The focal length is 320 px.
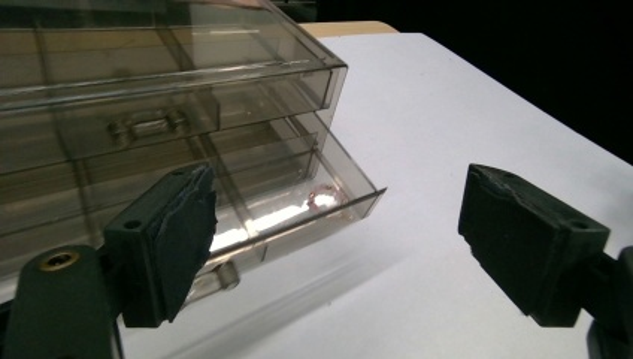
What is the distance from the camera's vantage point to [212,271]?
14.7 cm

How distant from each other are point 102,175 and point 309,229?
114 mm

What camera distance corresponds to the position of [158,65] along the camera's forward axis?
206 mm

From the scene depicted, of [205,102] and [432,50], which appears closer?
[205,102]

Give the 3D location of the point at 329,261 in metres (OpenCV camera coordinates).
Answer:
(0.010, 0.056, 0.220)

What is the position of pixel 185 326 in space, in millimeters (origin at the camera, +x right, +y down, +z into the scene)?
(-70, 80, 174)

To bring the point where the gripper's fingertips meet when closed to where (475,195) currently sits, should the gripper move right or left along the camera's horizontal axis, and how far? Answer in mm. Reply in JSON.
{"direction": "right", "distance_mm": 36}

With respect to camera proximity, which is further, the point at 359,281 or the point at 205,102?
the point at 359,281

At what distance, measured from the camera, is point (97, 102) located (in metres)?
0.134

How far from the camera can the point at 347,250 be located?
9.00 inches

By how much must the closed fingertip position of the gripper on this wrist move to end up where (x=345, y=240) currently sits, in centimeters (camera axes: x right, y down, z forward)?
(1.1, 3.7, 12.1)

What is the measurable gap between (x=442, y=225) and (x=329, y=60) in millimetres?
161

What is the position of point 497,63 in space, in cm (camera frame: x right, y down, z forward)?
(46.9, -29.6, 82.3)

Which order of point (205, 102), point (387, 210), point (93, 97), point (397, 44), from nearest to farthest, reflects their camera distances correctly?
1. point (93, 97)
2. point (205, 102)
3. point (387, 210)
4. point (397, 44)

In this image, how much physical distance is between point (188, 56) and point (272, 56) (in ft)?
0.184

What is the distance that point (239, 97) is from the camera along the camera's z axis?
0.569 feet

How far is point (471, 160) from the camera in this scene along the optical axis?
0.336m

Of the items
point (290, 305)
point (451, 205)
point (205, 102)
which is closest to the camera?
point (205, 102)

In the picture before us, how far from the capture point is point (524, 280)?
0.247 ft

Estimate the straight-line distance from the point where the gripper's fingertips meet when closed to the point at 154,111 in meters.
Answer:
0.102

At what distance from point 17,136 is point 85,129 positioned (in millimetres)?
23

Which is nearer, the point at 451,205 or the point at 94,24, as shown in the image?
the point at 94,24

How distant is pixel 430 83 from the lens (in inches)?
17.44

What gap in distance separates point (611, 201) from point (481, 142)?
146 mm

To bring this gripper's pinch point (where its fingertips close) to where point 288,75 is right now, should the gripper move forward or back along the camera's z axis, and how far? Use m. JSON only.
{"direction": "forward", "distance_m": 0.068}

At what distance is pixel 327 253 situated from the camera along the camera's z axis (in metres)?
0.224

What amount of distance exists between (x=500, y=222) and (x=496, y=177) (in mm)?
13
